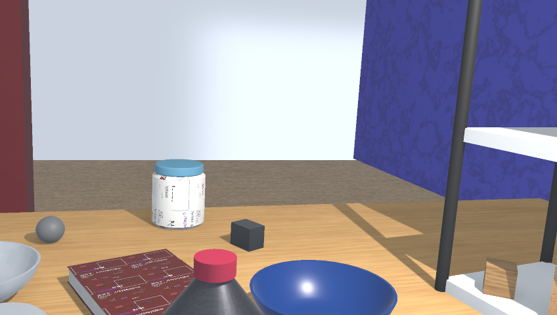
Depth of the block near x=247, y=235 from the viewer? Round it. Reply in plain English.
=> Seen from the camera, the block near x=247, y=235 lies at a depth of 78 centimetres.
what depth is the cube near x=500, y=278 at
Round it. Reply in plain English.
=> The camera is separated from the cube near x=500, y=278 by 63 centimetres.
Find the distance between the jar near x=178, y=194 and the camera. Round it. Reply in plain English.
=> The estimated depth of the jar near x=178, y=194 from the camera is 84 centimetres.
Estimate depth: the ball near x=50, y=229. Round it. Reply in plain English.
=> The depth of the ball near x=50, y=229 is 75 centimetres.
what is distance of the surface at x=166, y=256 to the camera
Round it. Reply in plain English.
=> As far as I can tell, the surface at x=166, y=256 is 69 centimetres from the camera.
Say the depth of the surface at x=549, y=288. Round it. Reply in plain English.
=> The camera is separated from the surface at x=549, y=288 by 67 centimetres.
What's the distance from my viewpoint to the surface at x=179, y=290? Round it. Reply in plain English.
=> The camera is separated from the surface at x=179, y=290 by 59 centimetres.
